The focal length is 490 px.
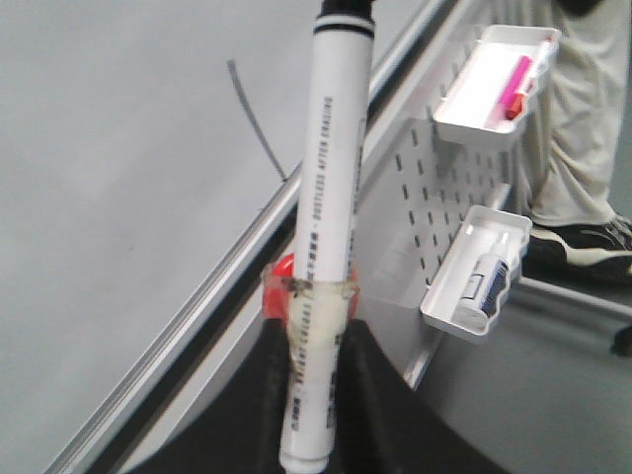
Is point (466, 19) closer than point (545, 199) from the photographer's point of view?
Yes

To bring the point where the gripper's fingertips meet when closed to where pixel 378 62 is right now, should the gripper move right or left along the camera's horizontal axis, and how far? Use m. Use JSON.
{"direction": "right", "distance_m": 0.052}

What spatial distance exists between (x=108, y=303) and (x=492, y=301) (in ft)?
1.625

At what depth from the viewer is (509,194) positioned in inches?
34.17

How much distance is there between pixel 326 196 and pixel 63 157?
0.478 ft

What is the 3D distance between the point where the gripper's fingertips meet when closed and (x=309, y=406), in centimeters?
1.4

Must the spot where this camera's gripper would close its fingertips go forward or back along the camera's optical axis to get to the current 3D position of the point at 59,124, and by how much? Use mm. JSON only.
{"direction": "forward", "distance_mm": 90}

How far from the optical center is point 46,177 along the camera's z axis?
20.7 cm

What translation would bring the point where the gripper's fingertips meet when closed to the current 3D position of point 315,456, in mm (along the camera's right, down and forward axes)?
(0, 25, 2)

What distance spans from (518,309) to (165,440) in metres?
0.996

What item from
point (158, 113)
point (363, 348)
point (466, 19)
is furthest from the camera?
point (466, 19)

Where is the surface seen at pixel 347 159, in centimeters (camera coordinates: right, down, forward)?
(0.7, -1.4, 11.9)

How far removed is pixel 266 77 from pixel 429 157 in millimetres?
304

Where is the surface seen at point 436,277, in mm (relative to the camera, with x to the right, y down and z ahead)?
(164, 83, 666)

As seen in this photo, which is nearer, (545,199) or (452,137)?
(452,137)

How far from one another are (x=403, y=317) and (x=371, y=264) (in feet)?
0.469

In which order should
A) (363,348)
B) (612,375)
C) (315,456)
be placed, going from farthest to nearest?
1. (612,375)
2. (315,456)
3. (363,348)

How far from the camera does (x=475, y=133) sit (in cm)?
52.6

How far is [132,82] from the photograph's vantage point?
0.229m

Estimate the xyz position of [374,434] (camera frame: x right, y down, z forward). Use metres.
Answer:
(0.008, 0.031, 0.071)

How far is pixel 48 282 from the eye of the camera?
0.218 meters

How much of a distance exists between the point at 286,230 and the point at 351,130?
24.0 centimetres

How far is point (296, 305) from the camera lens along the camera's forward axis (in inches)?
4.76

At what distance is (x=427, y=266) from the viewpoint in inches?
24.75

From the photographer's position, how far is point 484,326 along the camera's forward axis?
605 millimetres

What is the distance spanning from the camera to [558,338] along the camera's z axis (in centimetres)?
105.2
